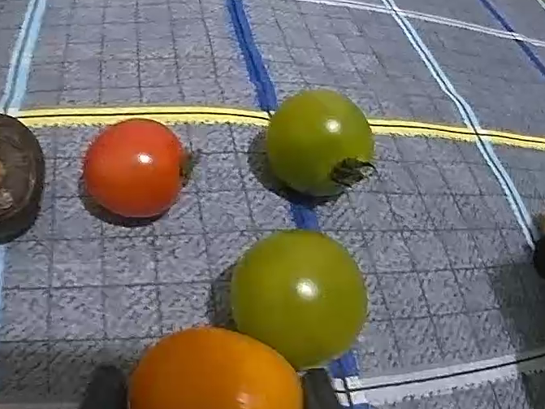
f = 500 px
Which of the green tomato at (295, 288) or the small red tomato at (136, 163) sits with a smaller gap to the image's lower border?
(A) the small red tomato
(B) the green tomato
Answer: (B)
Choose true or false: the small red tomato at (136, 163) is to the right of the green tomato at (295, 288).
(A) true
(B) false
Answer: (B)
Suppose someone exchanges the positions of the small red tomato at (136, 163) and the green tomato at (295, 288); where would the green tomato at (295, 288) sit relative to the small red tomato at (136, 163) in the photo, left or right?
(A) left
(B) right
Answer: (A)
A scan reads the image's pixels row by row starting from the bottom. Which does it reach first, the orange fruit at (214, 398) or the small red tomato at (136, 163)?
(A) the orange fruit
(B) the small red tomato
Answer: (A)
